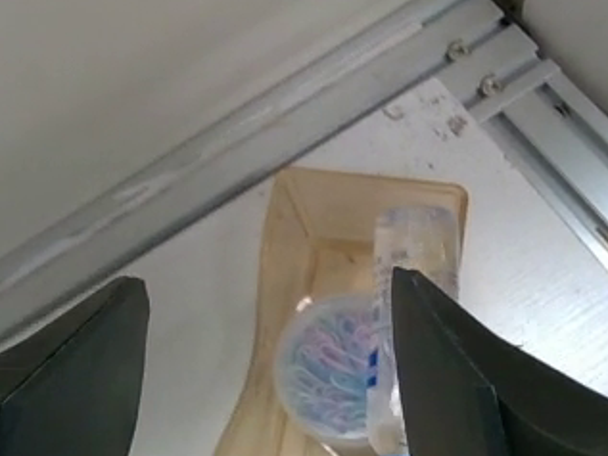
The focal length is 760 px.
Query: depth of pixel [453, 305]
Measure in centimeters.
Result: About 12.2 cm.
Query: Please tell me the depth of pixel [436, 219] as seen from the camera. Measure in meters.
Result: About 0.301 m.
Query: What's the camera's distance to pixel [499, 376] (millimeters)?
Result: About 92 mm.
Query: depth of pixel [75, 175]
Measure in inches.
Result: About 15.9 in.
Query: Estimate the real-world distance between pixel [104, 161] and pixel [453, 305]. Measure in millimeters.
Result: About 319 mm.
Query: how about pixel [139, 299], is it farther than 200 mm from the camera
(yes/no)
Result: No.
